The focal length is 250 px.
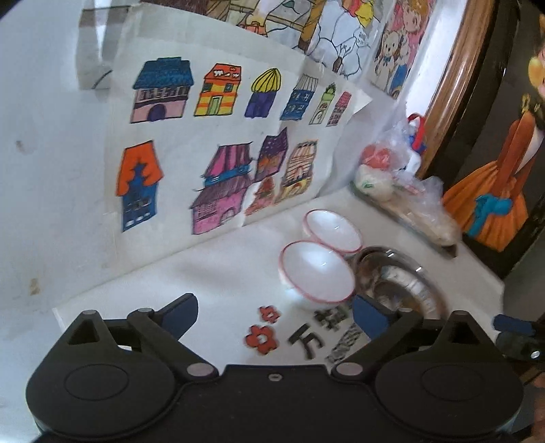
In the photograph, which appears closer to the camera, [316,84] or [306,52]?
[306,52]

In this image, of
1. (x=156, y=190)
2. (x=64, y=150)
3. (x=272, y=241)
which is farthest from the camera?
(x=272, y=241)

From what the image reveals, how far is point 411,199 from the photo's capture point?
511 millimetres

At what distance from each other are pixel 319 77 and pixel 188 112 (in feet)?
0.605

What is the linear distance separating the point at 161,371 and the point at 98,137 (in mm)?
161

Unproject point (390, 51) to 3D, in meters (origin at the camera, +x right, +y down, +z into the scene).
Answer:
(0.221, -0.351, 0.354)

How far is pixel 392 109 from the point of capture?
543 millimetres

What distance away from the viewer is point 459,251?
538 millimetres

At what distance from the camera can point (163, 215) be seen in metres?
0.235

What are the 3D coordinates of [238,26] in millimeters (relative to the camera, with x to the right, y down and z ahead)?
(-29, -170, 154)

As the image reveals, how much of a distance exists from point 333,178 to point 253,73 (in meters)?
0.348

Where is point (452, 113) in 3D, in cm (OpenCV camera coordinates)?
(49.5, -33.8, 52.1)

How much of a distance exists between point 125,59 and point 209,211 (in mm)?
195

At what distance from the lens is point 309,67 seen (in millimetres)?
247

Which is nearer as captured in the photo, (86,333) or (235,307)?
(86,333)

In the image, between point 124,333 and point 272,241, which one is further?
point 272,241

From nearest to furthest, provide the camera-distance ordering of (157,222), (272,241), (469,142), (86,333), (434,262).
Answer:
(86,333) → (157,222) → (272,241) → (434,262) → (469,142)

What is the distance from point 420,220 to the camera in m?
0.509

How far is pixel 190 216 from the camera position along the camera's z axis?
0.267m

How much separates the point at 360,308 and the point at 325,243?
209 millimetres

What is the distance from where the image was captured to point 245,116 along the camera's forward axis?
232 mm

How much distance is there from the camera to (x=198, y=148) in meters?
0.216

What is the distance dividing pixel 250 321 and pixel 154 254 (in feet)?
0.407
